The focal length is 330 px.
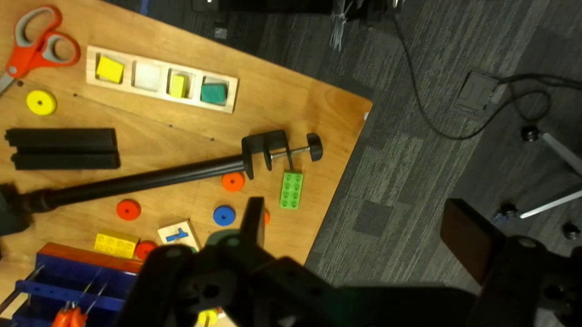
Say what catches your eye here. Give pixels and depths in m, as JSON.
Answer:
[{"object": "blue disc", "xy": [224, 215], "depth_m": 0.582}, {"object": "black clamp bar", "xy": [181, 176], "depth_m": 0.518}, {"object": "block tray", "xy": [157, 93], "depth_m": 0.497}, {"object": "green brick", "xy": [291, 190], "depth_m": 0.564}]

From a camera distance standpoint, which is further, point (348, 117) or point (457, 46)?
point (457, 46)

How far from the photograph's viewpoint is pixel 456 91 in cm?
138.5

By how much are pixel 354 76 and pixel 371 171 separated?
1.372ft

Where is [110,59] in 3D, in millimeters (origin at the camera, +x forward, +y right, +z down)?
(472, -256, -150)

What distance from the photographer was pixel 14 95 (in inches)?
19.14

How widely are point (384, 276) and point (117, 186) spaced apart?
145.3 centimetres

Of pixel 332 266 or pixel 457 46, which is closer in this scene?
pixel 457 46

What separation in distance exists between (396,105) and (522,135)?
0.59 m

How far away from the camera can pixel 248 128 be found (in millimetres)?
537

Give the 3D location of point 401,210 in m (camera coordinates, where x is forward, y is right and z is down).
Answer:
(1.544, 0.505, 0.211)

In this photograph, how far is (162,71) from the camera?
1.591 ft

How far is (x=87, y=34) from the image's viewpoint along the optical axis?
1.522 ft

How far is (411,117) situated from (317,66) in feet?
1.51

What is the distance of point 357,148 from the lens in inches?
55.94

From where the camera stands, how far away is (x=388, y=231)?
1575 mm

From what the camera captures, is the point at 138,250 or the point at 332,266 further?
the point at 332,266

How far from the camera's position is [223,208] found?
579 millimetres
